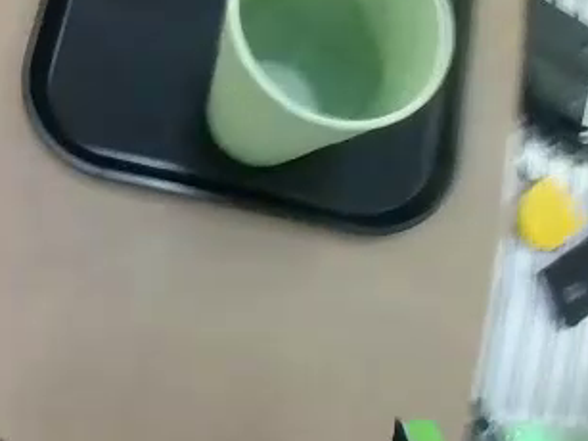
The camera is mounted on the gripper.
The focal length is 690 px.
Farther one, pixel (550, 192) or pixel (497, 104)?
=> Pixel (550, 192)
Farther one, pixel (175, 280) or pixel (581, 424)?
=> Pixel (581, 424)
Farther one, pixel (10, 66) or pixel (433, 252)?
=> Pixel (433, 252)
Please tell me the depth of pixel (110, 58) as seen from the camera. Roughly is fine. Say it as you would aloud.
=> Thirty-eight centimetres
